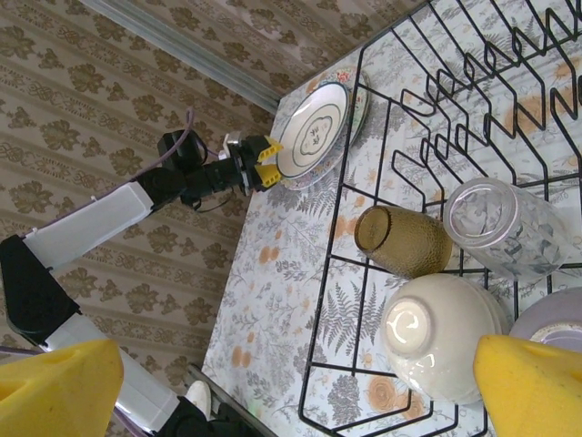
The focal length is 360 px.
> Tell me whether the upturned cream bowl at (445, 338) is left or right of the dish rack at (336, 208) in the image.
Right
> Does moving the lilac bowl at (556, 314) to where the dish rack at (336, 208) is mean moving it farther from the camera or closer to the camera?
Farther
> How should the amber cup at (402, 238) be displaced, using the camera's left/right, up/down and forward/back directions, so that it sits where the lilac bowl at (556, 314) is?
6.2 centimeters to the right; 4.1 centimeters down; 11.5 centimeters back
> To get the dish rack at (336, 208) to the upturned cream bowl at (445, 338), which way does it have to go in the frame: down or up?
Down
